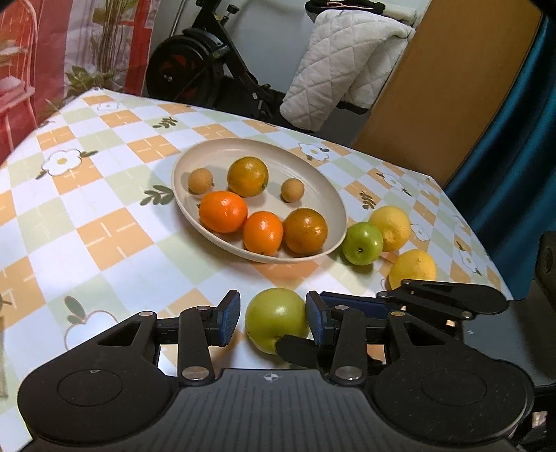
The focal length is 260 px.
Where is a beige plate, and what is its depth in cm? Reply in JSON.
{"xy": [313, 174], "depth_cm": 33.6}
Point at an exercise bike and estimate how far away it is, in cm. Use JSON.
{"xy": [195, 70], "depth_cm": 97.1}
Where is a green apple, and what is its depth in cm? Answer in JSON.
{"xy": [276, 318], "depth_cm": 15.2}
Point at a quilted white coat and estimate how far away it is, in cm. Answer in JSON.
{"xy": [341, 63], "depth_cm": 65.6}
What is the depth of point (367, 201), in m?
0.388
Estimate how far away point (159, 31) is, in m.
0.986
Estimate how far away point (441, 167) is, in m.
0.637
